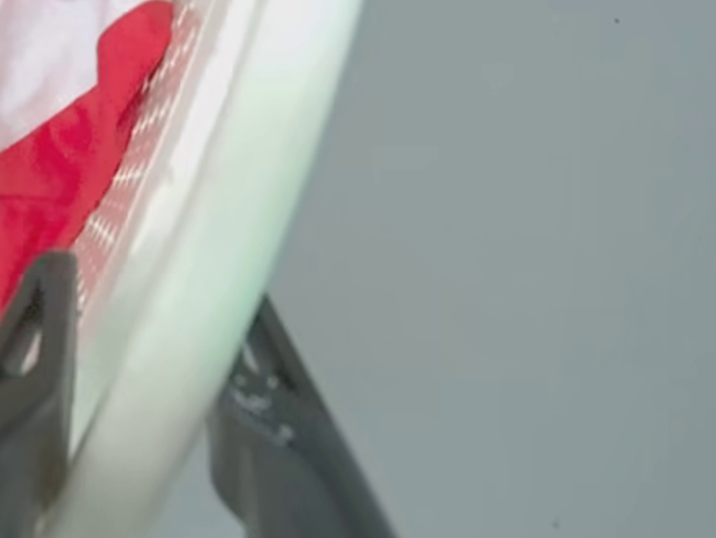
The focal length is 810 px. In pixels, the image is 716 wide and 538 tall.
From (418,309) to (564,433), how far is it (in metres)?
0.107

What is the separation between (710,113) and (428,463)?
24.6cm

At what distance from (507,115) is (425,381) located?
0.149 meters

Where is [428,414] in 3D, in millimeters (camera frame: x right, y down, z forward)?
(34, 76, 458)

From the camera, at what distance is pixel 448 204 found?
460mm

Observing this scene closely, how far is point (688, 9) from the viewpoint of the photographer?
1.622 feet

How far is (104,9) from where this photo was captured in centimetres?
19.7

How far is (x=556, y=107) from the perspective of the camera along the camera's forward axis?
47.4cm

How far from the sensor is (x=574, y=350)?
0.486 m

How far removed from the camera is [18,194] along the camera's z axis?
0.195m

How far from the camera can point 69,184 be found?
199 mm

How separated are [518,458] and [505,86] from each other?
0.655ft

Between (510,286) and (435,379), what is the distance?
6.5 cm

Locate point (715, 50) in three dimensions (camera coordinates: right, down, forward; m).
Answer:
(0.189, -0.121, 0.501)

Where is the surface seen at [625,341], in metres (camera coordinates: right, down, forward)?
(0.139, 0.038, 0.495)

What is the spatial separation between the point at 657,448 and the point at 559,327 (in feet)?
0.290

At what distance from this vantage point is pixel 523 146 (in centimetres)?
47.1

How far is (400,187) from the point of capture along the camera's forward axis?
450mm
